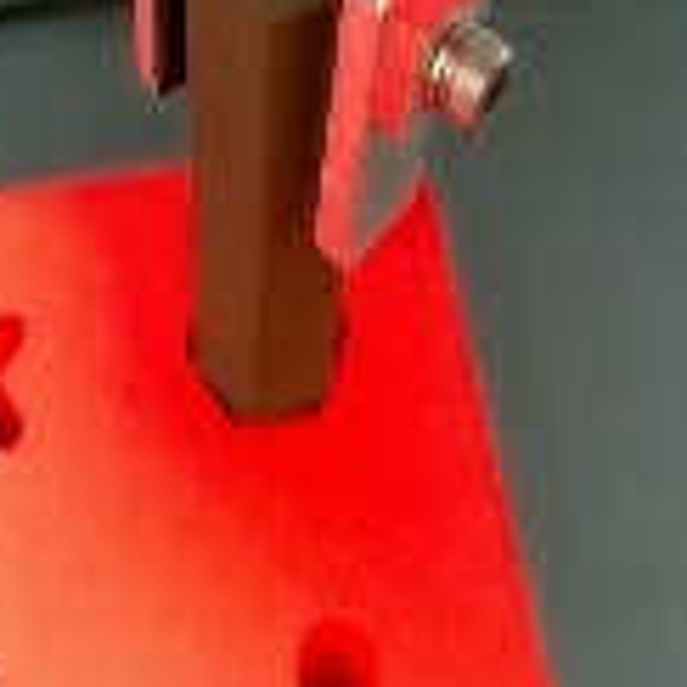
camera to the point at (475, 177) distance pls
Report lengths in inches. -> Depth: 11.2 inches.
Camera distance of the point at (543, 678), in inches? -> About 6.6 inches.
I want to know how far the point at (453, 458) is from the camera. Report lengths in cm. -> About 18.6 centimetres.
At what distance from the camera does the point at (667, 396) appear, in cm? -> Looks like 25.6 centimetres.
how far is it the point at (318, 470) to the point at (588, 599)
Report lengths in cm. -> Estimated: 8.4 centimetres.
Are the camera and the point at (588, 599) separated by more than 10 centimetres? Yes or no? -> Yes.
